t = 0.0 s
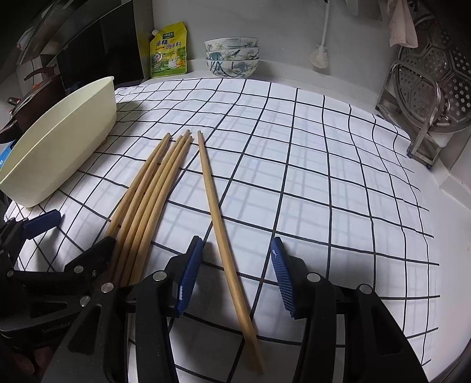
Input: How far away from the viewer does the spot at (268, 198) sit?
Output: 6.0 inches.
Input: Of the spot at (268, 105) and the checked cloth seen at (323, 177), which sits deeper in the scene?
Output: The spot at (268, 105).
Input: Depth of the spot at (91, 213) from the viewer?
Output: 5.4 inches.
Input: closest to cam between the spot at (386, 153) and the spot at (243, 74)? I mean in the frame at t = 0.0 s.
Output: The spot at (386, 153).
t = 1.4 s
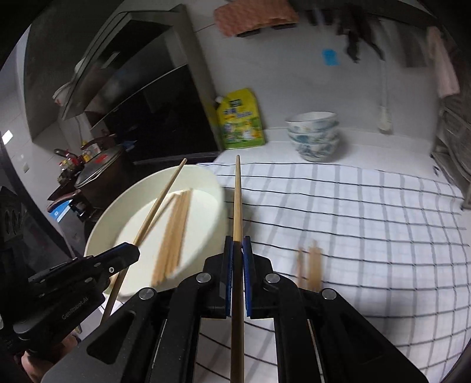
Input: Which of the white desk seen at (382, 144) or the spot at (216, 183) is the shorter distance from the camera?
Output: The spot at (216, 183).
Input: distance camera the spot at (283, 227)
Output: 11.0 inches.
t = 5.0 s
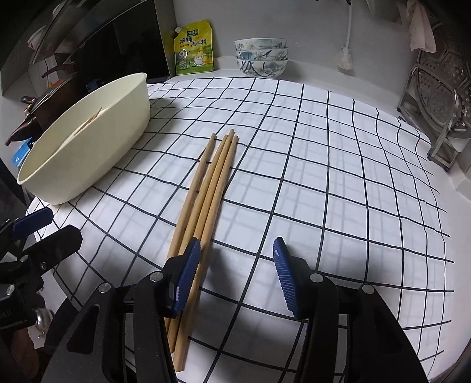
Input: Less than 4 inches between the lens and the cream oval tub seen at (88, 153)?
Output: No.
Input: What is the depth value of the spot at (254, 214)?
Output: 6.0 inches.
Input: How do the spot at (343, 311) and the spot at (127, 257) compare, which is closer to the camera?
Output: The spot at (343, 311).
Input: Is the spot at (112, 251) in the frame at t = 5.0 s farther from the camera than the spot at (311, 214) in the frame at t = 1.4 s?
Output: No.
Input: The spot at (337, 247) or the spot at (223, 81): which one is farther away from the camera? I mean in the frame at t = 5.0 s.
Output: The spot at (223, 81).
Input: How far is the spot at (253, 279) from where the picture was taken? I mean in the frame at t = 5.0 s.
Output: 4.8 inches.
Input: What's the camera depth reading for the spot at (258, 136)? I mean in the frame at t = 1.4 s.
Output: 19.8 inches.
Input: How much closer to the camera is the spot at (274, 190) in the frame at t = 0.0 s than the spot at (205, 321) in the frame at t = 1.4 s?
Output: 1.5 inches.
